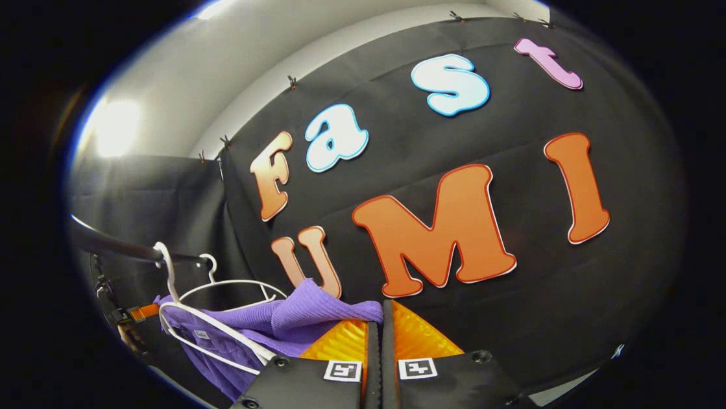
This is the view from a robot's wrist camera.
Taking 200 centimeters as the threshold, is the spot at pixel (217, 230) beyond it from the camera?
Nope.
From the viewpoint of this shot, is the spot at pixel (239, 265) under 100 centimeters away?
Yep.
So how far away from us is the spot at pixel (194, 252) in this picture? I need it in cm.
69.2 centimeters.
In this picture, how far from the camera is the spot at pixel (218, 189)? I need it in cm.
78.3 centimeters.
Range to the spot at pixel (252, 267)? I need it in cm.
71.2 centimeters.
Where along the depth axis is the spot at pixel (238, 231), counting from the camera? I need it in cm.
74.9 centimeters.
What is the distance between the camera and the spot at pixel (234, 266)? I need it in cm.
69.0 centimeters.
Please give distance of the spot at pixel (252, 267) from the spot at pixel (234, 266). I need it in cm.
7.9 centimeters.
